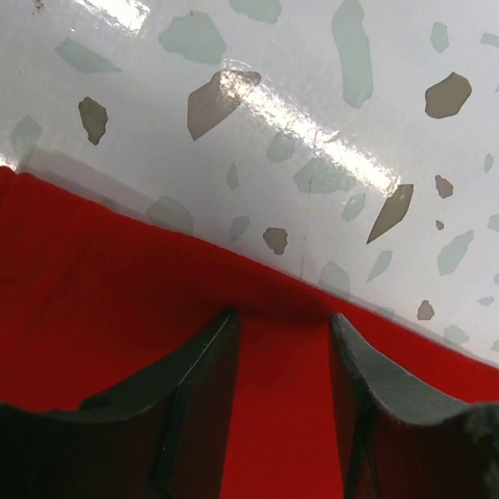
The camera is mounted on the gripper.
<question>Give me the side offset to the red cloth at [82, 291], measured from the fingertips. Use centimeters.</question>
<answer>6.3 cm left</answer>
